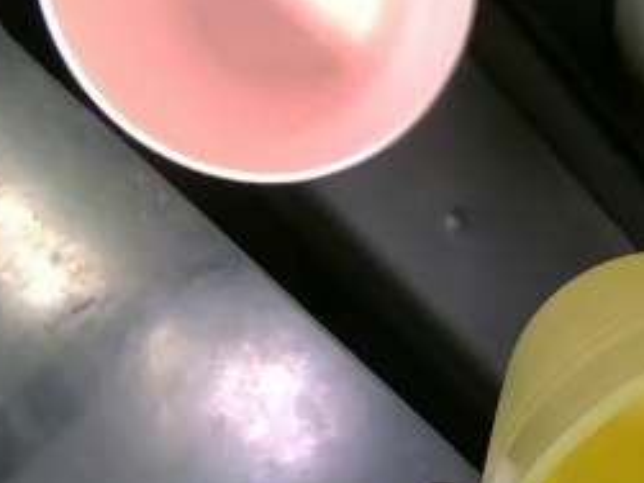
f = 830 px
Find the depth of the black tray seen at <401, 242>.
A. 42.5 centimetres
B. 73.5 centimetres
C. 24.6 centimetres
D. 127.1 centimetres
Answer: C
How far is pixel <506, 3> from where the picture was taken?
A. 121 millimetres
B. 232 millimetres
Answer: B
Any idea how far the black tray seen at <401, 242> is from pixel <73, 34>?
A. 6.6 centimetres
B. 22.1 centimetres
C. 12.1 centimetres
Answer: C
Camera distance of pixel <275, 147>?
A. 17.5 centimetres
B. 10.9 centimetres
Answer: A
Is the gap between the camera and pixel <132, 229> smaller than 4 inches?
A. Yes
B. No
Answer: B
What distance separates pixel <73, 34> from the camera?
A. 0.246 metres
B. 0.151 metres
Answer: B
